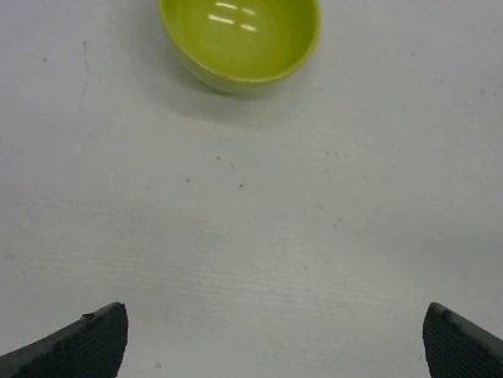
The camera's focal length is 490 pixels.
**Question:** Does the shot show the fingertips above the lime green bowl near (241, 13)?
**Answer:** No

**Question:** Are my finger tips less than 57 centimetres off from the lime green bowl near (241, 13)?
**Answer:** Yes

